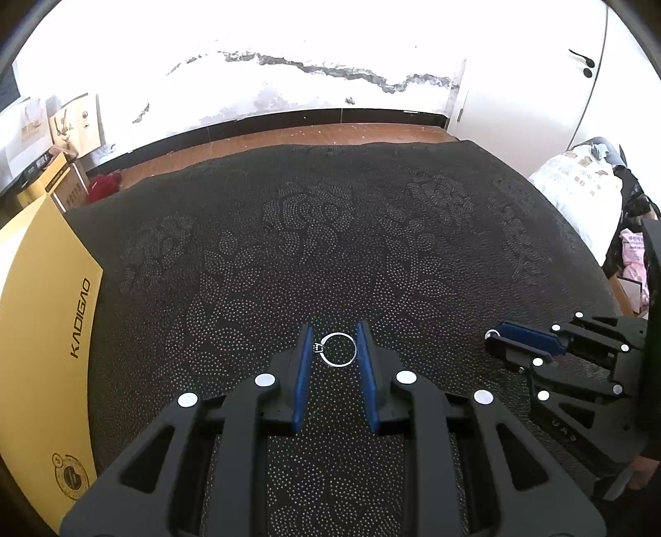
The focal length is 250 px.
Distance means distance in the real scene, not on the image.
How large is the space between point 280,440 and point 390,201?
23.9cm

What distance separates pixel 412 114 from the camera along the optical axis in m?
1.430

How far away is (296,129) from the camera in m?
1.300

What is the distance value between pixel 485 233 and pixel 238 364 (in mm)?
271

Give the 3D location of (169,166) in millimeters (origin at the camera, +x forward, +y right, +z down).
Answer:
(1071, -864, -539)

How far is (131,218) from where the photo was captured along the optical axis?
22.5cm

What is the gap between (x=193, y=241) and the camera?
0.688 feet

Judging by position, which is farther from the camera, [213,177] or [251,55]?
[251,55]

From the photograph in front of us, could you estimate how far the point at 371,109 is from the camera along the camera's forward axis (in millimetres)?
1345

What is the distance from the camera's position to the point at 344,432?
0.131 meters

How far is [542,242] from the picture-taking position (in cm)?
24.9

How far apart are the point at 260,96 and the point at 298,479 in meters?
1.493

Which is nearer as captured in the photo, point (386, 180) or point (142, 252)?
point (142, 252)

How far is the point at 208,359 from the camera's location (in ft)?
0.494

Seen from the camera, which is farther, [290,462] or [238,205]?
[238,205]

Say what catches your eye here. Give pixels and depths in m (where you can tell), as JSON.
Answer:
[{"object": "small set stone", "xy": [338, 349], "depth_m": 0.164}, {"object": "black dotted floral-patterned cloth", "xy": [331, 231], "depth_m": 0.226}, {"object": "yellow cardboard box printed KADIGAO", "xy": [41, 310]}]

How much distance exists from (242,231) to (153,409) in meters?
0.169

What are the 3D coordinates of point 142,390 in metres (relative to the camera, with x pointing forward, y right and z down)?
(0.128, -0.135, 0.089)
